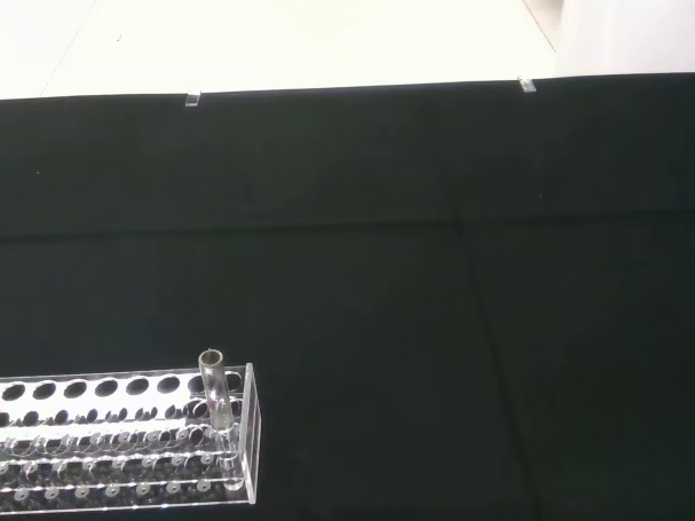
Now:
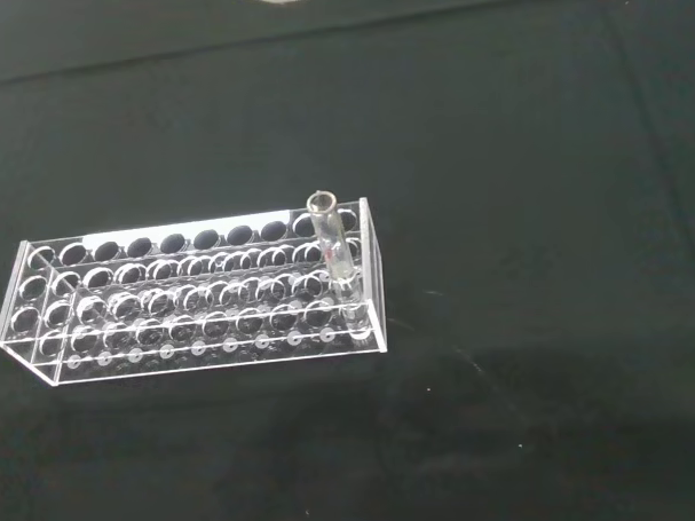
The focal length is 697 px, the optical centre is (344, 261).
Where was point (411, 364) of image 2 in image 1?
[276, 517]
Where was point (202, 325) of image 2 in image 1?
[89, 469]
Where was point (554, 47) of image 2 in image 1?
[422, 261]
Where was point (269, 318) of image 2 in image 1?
[152, 465]
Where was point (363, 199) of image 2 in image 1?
[249, 364]
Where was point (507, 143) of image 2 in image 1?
[378, 332]
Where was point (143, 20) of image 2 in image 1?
[82, 201]
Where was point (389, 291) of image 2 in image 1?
[265, 450]
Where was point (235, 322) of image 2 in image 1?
[120, 467]
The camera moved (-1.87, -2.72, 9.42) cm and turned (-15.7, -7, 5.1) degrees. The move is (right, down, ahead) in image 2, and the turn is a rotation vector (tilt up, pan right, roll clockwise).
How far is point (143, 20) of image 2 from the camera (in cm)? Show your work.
In image 1: (82, 201)
Lens distortion: small
Corrected for the turn = (82, 201) rotated by (15.7, 7, -5.1) degrees = (151, 26)
Parallax in x = 151 - 143 = 8 px, too small to triangulate
Depth by eye ~ 73.9 cm
